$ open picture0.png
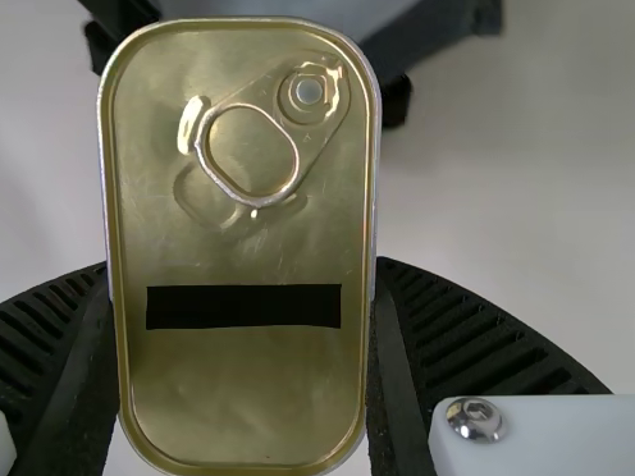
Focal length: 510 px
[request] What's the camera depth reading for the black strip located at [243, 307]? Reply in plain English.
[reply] Its depth is about 10.0 cm.
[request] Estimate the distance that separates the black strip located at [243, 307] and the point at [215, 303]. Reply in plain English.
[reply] ~0.6 cm
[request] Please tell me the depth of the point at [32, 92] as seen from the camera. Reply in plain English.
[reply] The depth is 27.9 cm.
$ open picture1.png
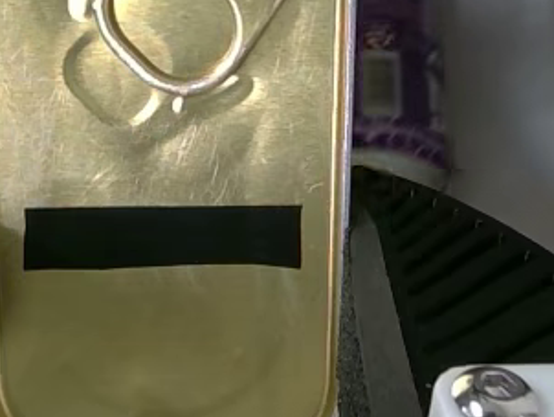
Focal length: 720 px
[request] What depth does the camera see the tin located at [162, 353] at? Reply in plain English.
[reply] Approximately 10.4 cm.
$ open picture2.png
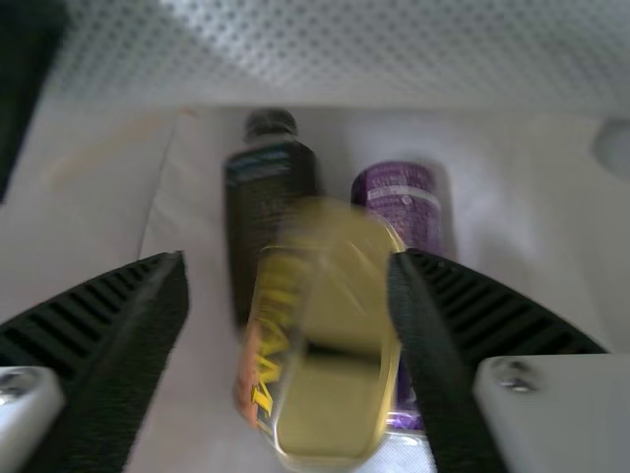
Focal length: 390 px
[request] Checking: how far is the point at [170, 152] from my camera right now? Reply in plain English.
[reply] It's 33.3 cm away.
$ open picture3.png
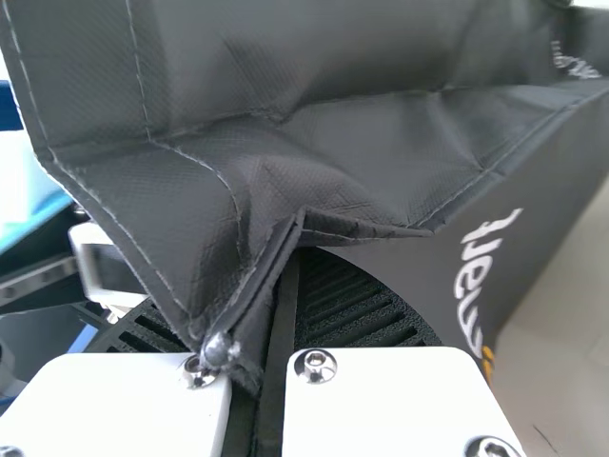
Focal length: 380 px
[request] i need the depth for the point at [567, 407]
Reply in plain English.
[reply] Its depth is about 27.7 cm.
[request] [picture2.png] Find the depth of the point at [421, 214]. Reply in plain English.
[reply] The depth is 21.6 cm.
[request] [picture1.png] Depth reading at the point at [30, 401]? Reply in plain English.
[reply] The point at [30, 401] sits about 10.5 cm away.
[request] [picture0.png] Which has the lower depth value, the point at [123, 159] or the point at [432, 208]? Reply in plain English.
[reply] Pretty sure it's the point at [123, 159].
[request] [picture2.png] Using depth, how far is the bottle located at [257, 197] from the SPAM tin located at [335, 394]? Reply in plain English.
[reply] roughly 12.4 cm
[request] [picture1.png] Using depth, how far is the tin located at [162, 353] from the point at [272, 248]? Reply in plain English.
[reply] The distance is about 2.2 cm.
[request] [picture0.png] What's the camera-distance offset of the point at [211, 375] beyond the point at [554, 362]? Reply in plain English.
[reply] It's 2.0 cm deeper.
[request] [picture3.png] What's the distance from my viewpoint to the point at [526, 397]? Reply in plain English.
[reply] It's 30.3 cm away.
